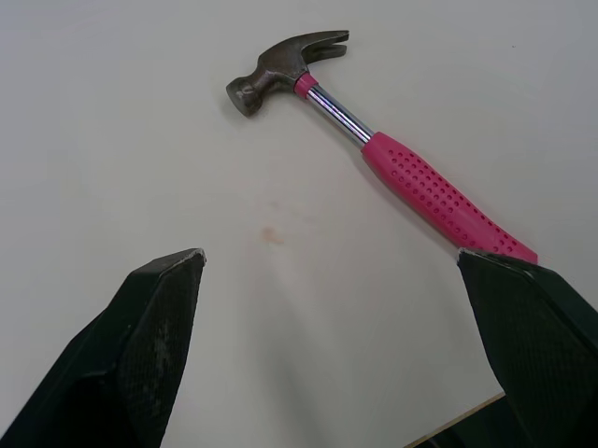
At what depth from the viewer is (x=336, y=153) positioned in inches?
7.87

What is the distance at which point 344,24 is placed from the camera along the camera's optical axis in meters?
0.220

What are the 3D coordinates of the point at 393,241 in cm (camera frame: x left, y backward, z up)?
(-4.6, -18.6, -0.8)

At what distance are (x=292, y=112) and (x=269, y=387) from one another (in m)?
0.143

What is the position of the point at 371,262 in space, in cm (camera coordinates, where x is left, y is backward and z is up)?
(-3.4, -18.3, -1.9)

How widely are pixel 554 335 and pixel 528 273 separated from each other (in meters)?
0.013

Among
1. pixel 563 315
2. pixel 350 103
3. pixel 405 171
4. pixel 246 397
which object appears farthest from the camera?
pixel 350 103

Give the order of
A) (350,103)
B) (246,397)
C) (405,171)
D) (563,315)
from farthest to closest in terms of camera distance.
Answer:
1. (350,103)
2. (405,171)
3. (246,397)
4. (563,315)

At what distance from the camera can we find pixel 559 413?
63 mm

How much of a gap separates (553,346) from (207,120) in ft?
0.623

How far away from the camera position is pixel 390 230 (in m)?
0.188

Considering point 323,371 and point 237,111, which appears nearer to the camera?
point 323,371

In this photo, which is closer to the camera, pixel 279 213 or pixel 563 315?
pixel 563 315

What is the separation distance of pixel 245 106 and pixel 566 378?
0.177m

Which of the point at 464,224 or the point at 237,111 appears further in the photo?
the point at 237,111

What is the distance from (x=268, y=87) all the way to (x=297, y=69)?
18 millimetres

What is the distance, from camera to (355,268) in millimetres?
183

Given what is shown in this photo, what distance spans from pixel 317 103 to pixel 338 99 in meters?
0.017

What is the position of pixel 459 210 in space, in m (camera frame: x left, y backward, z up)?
(-0.075, -0.177, 0.007)

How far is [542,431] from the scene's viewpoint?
0.219ft

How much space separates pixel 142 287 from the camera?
0.069 m

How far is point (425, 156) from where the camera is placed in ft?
0.648

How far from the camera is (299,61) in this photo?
0.645 feet
